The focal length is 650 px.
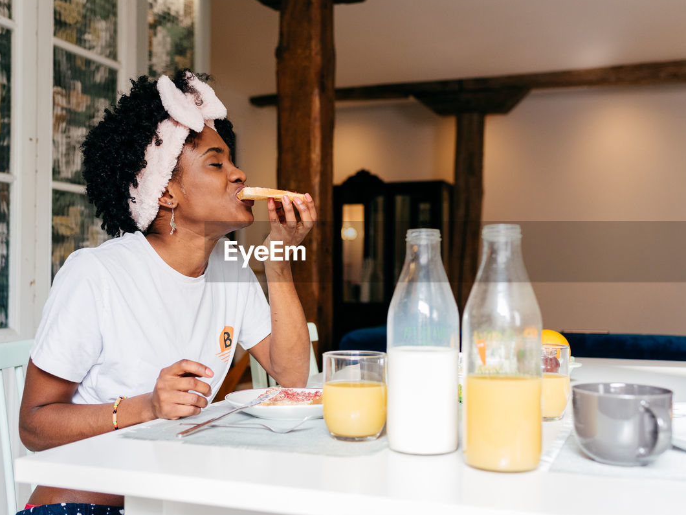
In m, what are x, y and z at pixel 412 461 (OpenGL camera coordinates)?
(0.08, -0.23, -0.75)

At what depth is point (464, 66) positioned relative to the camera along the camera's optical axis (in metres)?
5.88

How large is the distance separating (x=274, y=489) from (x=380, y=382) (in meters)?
0.24

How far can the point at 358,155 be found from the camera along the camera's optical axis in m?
7.08

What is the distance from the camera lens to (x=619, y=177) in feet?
20.8

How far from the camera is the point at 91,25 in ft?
8.37

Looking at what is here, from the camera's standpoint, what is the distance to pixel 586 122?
647 cm

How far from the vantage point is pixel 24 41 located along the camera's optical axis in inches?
86.9

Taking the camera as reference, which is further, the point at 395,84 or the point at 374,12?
the point at 395,84

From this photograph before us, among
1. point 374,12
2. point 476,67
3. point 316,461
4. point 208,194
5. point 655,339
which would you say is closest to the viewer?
point 316,461

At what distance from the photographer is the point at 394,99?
671 cm

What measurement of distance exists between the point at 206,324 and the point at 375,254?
5269 mm

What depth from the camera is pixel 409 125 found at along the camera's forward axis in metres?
6.97

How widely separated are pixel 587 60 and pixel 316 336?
15.6 feet

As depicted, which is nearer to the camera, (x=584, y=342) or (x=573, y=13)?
(x=584, y=342)

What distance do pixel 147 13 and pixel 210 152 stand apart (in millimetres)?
1717

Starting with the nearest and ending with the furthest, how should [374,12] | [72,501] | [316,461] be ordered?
1. [316,461]
2. [72,501]
3. [374,12]

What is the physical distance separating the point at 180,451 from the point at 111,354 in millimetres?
490

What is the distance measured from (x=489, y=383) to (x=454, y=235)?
19.7 ft

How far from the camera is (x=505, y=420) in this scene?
0.69 meters

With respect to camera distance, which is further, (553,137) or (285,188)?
(553,137)

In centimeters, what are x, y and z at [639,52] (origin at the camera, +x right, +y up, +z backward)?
(250, 173, -556)

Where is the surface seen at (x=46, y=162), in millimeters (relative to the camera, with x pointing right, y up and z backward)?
(-1058, 337, -2306)
